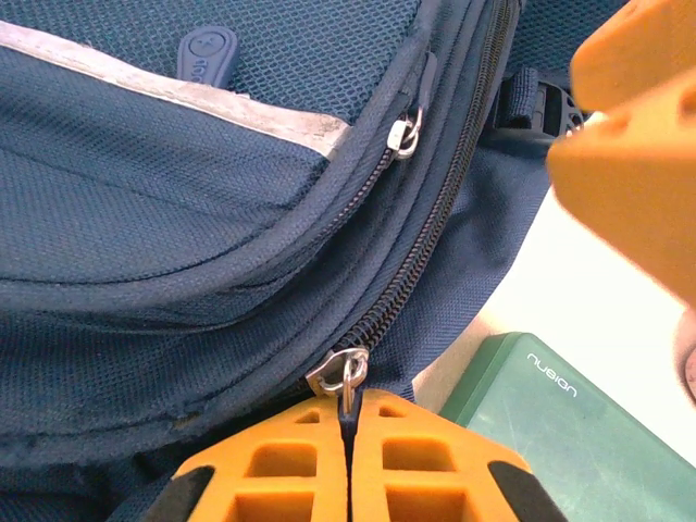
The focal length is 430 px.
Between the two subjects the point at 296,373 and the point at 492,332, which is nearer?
the point at 296,373

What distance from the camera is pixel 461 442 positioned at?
0.069m

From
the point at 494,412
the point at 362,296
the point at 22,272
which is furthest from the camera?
the point at 494,412

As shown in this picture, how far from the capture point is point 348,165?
83mm

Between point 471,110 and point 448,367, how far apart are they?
114 millimetres

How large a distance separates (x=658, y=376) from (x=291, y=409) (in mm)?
210

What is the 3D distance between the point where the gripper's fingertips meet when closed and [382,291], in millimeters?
29

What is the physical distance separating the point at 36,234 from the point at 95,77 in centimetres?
3.3

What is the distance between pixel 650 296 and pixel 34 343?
10.15 inches

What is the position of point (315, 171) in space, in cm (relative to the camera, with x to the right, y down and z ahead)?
(-0.6, -1.8, 8.3)

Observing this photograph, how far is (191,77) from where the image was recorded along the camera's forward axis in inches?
3.34

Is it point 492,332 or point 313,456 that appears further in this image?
point 492,332

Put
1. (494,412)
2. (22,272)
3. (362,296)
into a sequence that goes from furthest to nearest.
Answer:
1. (494,412)
2. (362,296)
3. (22,272)

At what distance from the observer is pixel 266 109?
8.5 centimetres

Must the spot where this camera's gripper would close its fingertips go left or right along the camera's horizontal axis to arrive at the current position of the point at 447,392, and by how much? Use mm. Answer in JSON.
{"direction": "right", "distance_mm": 42}

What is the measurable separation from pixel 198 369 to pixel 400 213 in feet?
0.189

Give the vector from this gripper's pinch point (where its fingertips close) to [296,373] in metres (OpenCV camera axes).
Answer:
(-0.013, -0.009, 0.002)

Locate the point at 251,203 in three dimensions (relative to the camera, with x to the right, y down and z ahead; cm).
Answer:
(-1.8, -1.1, 8.1)

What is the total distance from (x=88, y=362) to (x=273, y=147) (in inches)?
2.29

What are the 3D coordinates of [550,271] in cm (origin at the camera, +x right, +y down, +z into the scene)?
(10.1, 0.5, 20.6)

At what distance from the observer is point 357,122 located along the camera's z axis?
0.277 feet

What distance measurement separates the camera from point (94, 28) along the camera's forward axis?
0.088 m

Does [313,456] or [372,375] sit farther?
[372,375]

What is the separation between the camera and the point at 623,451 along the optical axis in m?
0.176

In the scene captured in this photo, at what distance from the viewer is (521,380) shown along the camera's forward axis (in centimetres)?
17.1

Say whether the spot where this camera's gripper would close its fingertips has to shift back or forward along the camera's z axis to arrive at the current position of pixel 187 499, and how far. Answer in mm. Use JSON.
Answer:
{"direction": "back", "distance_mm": 36}

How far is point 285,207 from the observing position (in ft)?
0.266
